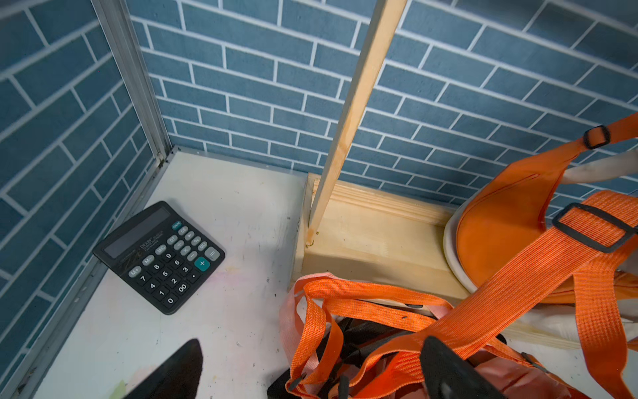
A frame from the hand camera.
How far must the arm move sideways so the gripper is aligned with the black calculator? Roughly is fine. About 240 millimetres to the left, I think.
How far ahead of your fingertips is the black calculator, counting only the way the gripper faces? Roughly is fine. About 221 millimetres, forward only.
